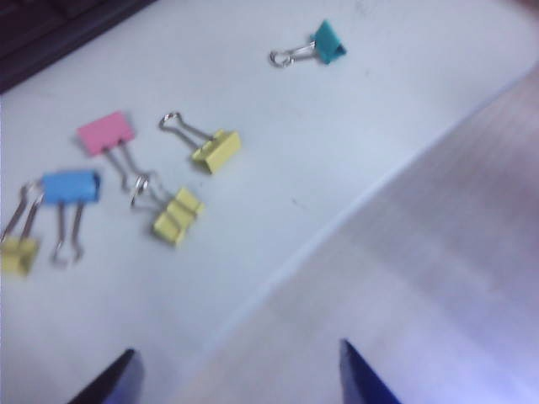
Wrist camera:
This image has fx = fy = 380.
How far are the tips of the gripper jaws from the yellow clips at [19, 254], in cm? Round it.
about 14 cm

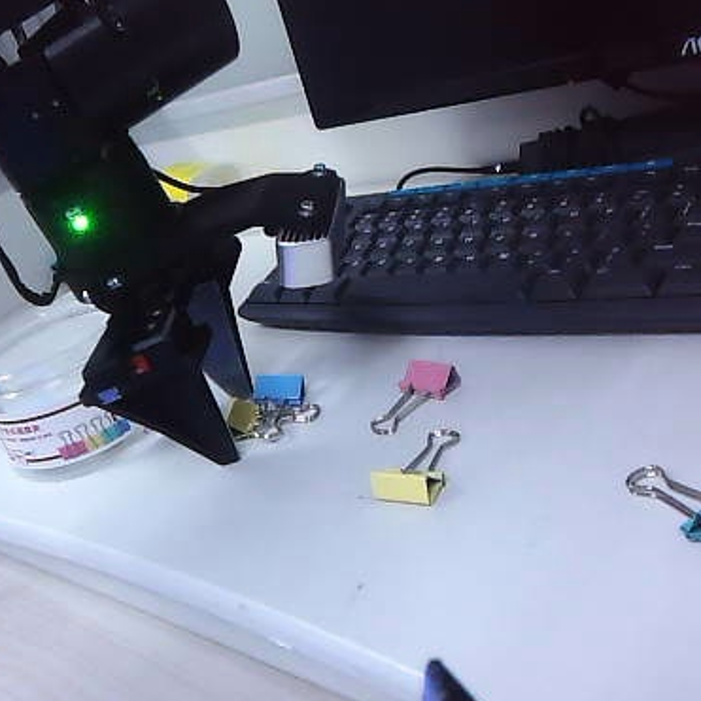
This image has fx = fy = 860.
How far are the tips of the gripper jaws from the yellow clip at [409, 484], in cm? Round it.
about 26 cm

